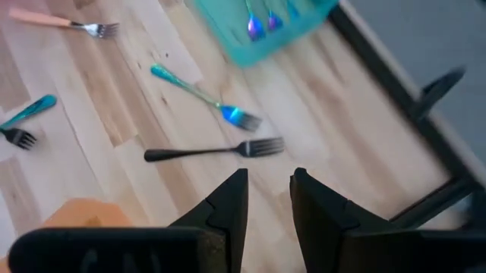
Operator: Splitting the photo into two halves along a vertical line through the gripper, is the blue fork at (201, 94) found in the right or left part?
a. right b. left
Robot: b.
Operator: To keep clear of the blue fork at (201, 94), should the operator jog the gripper to the left or right, as seen in the camera image?
a. left b. right
Robot: b.
